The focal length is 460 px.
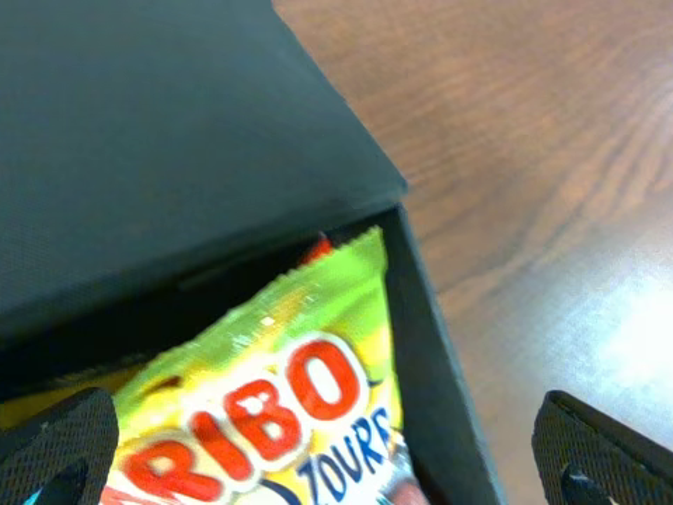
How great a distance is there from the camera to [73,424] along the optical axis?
83mm

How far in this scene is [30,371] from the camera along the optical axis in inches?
6.11

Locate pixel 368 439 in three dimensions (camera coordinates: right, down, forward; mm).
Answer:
(9, 54, 131)

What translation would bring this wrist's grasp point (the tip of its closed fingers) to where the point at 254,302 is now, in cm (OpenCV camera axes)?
(-1.7, -2.1, 1.9)

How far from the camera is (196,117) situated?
0.140m

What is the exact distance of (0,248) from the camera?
0.103 m

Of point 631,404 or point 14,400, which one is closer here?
point 14,400

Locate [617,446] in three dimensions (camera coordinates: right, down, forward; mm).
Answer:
(43, 30, 70)

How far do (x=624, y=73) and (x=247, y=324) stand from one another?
384 mm

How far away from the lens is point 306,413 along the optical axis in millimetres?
124

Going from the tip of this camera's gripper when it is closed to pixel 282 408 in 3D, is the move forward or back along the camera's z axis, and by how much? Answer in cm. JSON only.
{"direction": "forward", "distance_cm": 2.6}

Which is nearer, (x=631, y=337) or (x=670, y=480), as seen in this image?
(x=670, y=480)

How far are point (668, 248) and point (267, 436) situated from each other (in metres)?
0.373

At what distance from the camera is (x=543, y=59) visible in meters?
0.318

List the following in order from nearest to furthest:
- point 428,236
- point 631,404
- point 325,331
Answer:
point 325,331 → point 428,236 → point 631,404

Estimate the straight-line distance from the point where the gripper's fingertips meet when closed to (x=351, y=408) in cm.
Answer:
3.7

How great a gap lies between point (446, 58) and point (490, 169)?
0.236 feet

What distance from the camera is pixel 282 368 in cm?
12.3

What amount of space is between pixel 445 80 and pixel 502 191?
0.076 meters

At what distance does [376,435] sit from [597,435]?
69mm

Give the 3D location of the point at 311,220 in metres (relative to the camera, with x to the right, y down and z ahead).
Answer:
(-0.007, -0.009, 0.134)

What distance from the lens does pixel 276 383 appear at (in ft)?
0.398

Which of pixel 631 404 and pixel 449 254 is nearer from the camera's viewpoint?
pixel 449 254

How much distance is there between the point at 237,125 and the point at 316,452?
0.328ft

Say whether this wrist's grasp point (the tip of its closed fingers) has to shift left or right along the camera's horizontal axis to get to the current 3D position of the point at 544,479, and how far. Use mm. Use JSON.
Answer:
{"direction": "right", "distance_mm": 46}

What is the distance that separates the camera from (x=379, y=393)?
13.4cm

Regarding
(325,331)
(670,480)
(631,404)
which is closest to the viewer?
(670,480)
